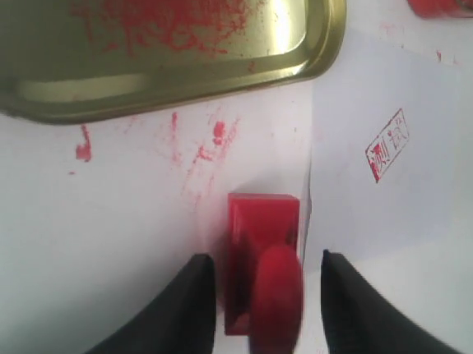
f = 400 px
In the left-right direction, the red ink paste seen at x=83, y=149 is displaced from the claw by 46 millimeters left.
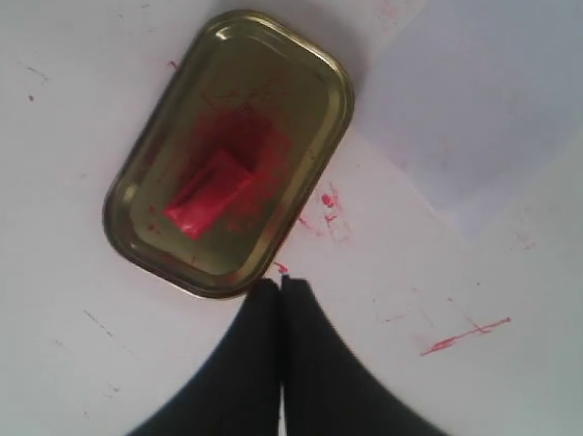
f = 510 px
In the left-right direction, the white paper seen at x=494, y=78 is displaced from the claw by 114 millimeters right.
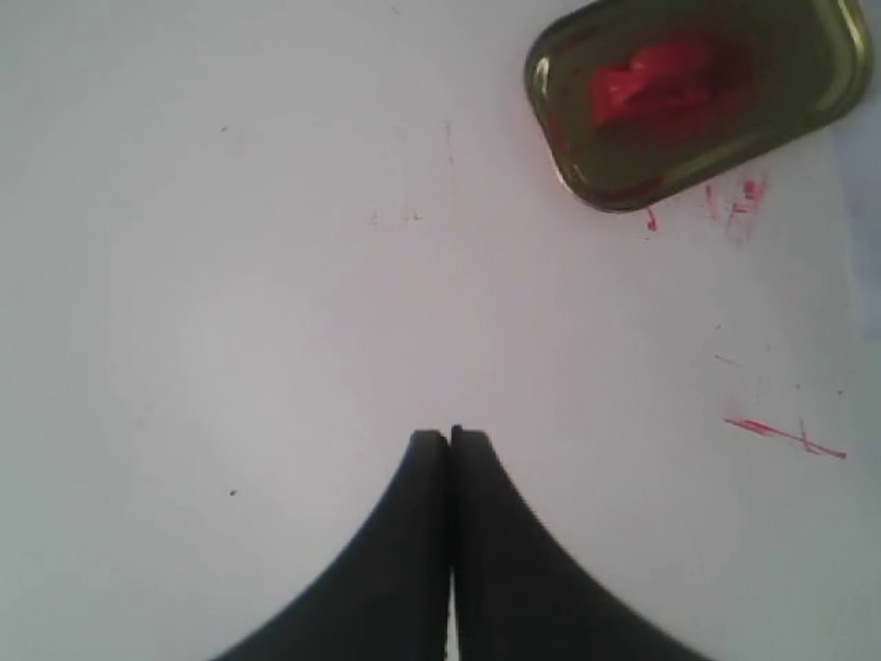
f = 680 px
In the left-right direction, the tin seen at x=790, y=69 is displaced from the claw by 144 millimeters right.
